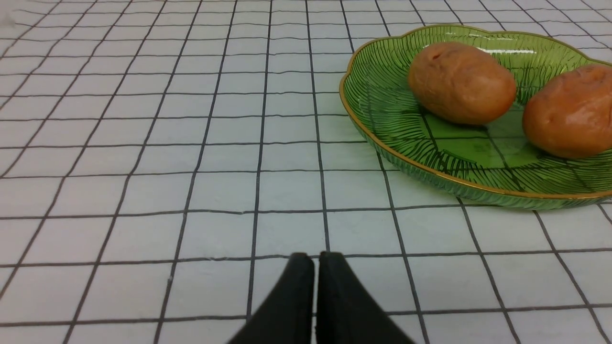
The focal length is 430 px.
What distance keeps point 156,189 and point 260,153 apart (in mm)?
83

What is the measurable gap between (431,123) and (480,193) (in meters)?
0.120

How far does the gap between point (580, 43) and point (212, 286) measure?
1.654ft

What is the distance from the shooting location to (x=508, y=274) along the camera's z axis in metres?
0.263

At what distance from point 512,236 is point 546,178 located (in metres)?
0.067

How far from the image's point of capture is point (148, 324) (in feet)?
0.774

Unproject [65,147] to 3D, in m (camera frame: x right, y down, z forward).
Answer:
(-0.193, -0.024, 0.346)

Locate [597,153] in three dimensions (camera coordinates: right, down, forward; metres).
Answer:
(0.216, -0.018, 0.324)

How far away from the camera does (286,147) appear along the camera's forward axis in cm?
35.1

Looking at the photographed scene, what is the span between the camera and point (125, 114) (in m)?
0.382

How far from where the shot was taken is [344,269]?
101mm

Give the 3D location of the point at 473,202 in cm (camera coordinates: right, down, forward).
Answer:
(11.6, 1.8, 30.4)

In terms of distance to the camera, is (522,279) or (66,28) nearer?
(522,279)

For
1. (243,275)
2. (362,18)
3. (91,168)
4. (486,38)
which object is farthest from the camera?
(362,18)

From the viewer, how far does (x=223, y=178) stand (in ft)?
1.056

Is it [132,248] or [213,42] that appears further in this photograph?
[213,42]

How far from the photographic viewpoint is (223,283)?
255mm

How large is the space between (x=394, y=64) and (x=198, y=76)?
0.195 metres

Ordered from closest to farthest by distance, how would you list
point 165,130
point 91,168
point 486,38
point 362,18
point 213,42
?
point 91,168 → point 165,130 → point 486,38 → point 213,42 → point 362,18

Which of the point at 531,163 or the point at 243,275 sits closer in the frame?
the point at 243,275

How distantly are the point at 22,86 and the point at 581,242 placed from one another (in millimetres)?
486

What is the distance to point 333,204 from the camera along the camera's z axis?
0.996ft

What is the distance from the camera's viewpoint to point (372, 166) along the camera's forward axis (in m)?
0.335
